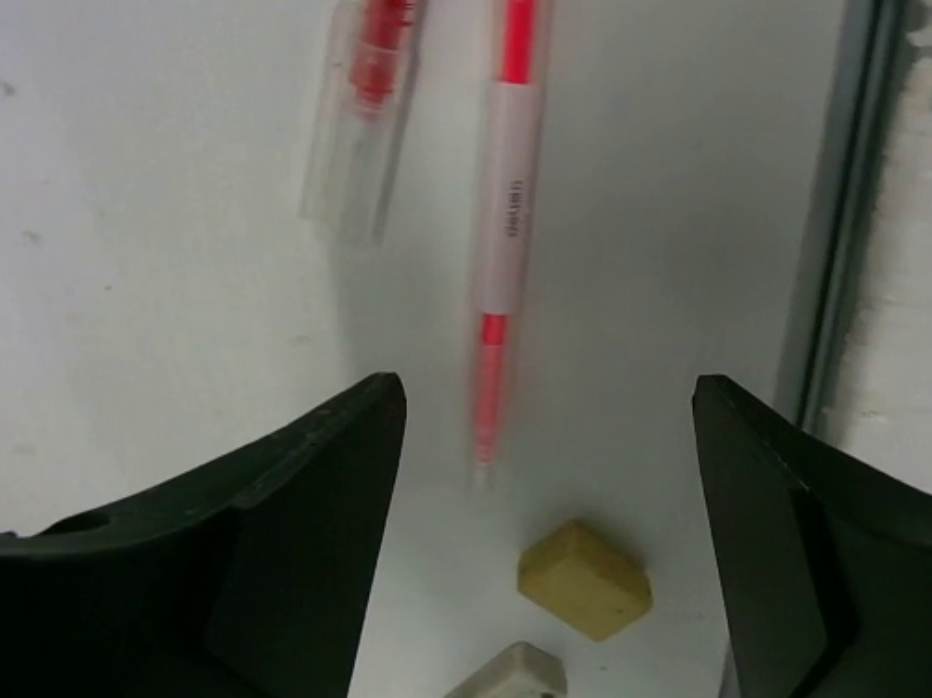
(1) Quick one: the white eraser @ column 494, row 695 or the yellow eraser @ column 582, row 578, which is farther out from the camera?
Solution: The white eraser.
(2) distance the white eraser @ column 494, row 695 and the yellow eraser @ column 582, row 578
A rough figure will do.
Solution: Approx. 6 centimeters.
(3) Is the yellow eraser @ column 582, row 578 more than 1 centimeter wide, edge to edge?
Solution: Yes.
